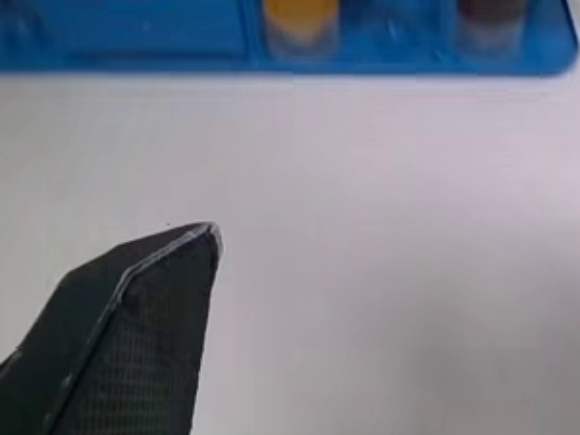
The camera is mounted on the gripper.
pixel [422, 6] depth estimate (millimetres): 286
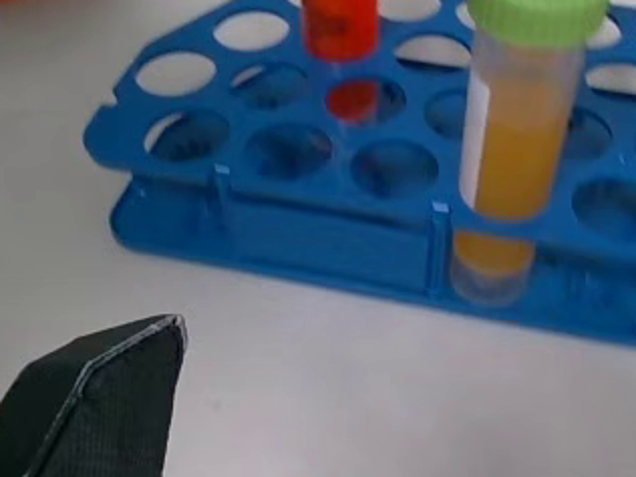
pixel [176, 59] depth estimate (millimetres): 305
